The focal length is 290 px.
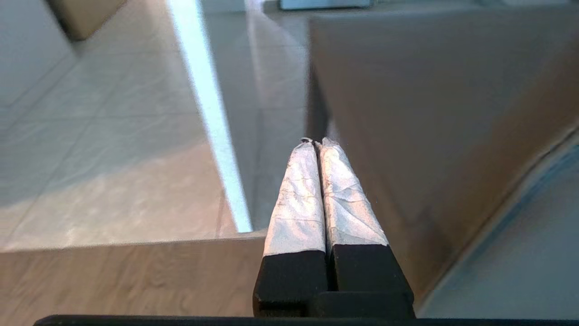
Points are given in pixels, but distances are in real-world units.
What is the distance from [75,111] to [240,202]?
3.501ft

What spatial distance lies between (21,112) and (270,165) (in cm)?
116.3

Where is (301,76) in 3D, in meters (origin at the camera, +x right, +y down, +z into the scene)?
(0.056, -0.457, 1.496)

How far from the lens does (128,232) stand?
878 millimetres

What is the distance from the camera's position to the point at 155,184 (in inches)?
39.81

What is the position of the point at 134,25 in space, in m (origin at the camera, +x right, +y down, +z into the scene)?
(-1.078, -0.978, 2.016)

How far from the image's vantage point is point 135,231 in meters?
0.880

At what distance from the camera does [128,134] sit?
3.937ft

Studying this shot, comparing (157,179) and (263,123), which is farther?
(263,123)

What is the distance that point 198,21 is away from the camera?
43.9 cm

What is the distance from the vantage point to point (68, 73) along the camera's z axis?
61.65 inches

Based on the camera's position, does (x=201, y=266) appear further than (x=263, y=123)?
No

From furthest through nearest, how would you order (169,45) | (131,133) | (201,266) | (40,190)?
(169,45)
(131,133)
(40,190)
(201,266)

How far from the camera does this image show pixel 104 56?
169.9 cm

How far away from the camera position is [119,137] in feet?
3.894

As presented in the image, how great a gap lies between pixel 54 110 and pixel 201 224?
1.009 metres

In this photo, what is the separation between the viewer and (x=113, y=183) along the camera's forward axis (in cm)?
101.5

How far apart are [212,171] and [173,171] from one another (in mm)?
136

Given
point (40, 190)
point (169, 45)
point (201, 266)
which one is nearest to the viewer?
point (201, 266)

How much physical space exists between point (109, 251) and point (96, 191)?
0.863ft

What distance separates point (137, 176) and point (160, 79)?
0.676 m

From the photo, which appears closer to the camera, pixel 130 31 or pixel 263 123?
pixel 263 123

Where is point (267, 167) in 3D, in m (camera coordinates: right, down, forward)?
(-0.083, 0.002, 1.059)
